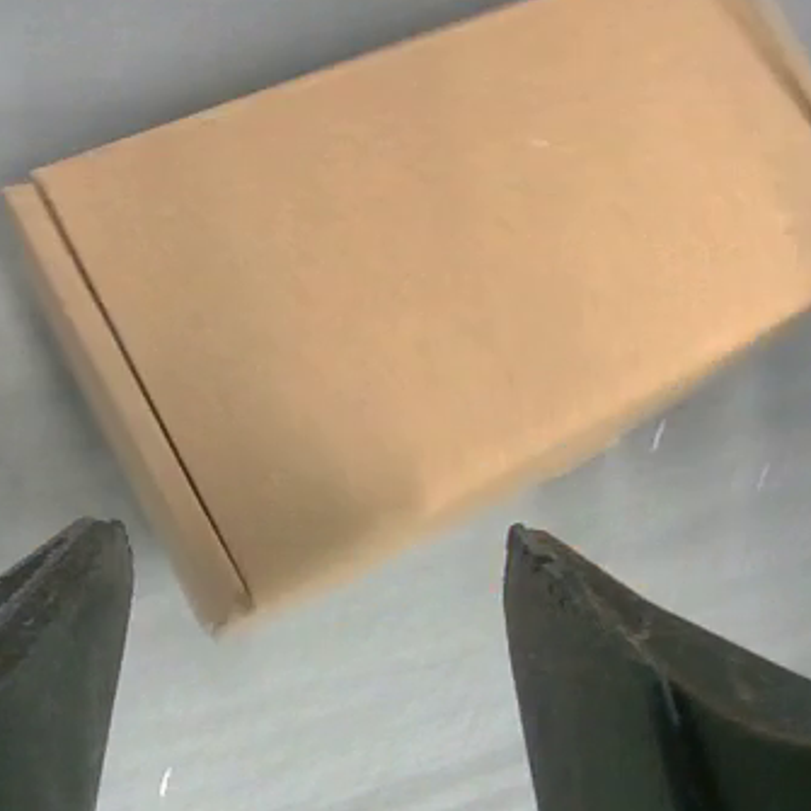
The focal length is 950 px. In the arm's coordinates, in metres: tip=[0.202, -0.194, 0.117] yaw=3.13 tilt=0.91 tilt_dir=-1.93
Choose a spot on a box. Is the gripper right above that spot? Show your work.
Box: at (374, 294)
Going straight down, the gripper lands at: (275, 535)
Error right in the image ~ 0.022 m
Error up in the image ~ 0.043 m
Image right, in the arm's axes = (cos(yaw), sin(yaw)) = (cos(3.13), sin(3.13)) = (-1.000, 0.012)
Image up, in the arm's axes = (-sin(yaw), cos(yaw)) = (-0.012, -1.000)
Move = error right * image right + error up * image up = 0.022 * (-1.000, 0.012) + 0.043 * (-0.012, -1.000) = (-0.023, -0.043) m
Goal = tip + move = (0.202, -0.194) + (-0.023, -0.043) = (0.179, -0.237) m
Length of the move = sqrt((-0.023)**2 + (-0.043)**2) = 0.049 m
Lined up (within 0.02 m)? 0.049 >= 0.02, so no
